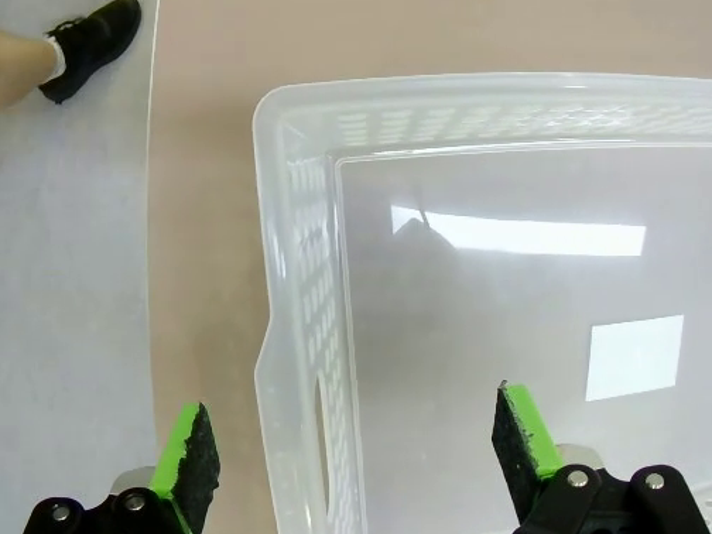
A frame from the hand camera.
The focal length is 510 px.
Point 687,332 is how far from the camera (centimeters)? 20.1 cm
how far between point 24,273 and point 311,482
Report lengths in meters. 1.236 m
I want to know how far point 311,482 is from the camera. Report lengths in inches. 5.5 in
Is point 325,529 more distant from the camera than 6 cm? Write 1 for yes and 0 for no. 1
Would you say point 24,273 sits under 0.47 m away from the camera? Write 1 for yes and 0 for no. 0
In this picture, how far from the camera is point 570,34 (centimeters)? 18.0 cm
